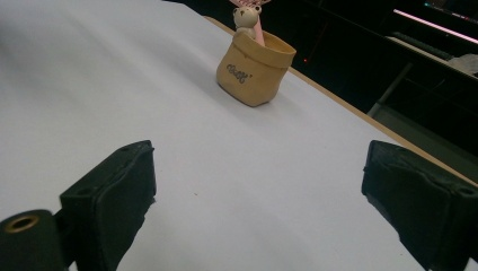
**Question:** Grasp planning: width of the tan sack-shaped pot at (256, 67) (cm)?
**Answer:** 7.8 centimetres.

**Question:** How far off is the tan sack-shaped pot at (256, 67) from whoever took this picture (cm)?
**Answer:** 28.6 centimetres.

